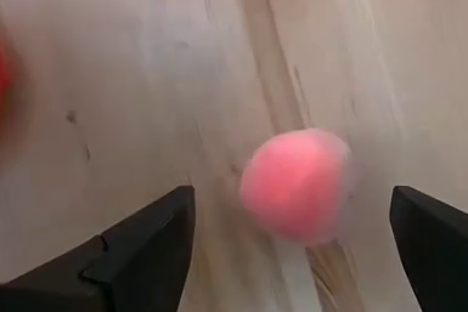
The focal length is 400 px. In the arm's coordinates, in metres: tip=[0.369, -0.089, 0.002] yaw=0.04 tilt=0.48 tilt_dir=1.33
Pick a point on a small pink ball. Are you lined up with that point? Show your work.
Small pink ball: at (295, 186)
Where the gripper would land: (301, 206)
Offset right in the picture ≈ -0.003 m
Offset up in the picture ≈ 0.005 m
Picture right, in the arm's axes = (cos(yaw), sin(yaw)) = (cos(0.04), sin(0.04)) = (0.999, 0.040)
Picture up, in the arm's axes = (-sin(yaw), cos(yaw)) = (-0.040, 0.999)
Move = offset right × picture right + offset up × picture up = -0.003 × (0.999, 0.040) + 0.005 × (-0.040, 0.999) = (-0.003, 0.005) m
New position = tip + move = (0.369, -0.089) + (-0.003, 0.005) = (0.366, -0.084) m
Distance to move = √((-0.003)² + 0.005²) = 0.006 m
Lined up (within 0.02 m)? 0.006 < 0.02, so yes
